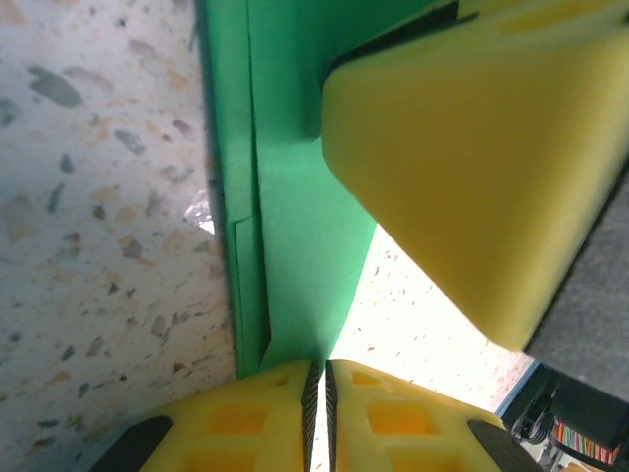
Input: How distant is the surface at x=369, y=27 from the surface at x=511, y=32?
Output: roughly 3.3cm
Input: Need the closer of the surface at x=322, y=242 and the surface at x=112, y=293 to the camera.
Output: It's the surface at x=112, y=293.
Input: How far from the camera would you say the surface at x=88, y=455 is?
Output: 6.0cm or so.
Input: What depth does the camera see the surface at x=299, y=434 at?
Output: The surface at x=299, y=434 sits about 6.0cm away.
Input: Depth order question: does the surface at x=200, y=405 come after the surface at x=511, y=32 going away from the camera? (yes/no)
Output: Yes.
Input: Looking at this photo, what's the depth of the surface at x=369, y=27?
Output: Roughly 6.6cm from the viewpoint.
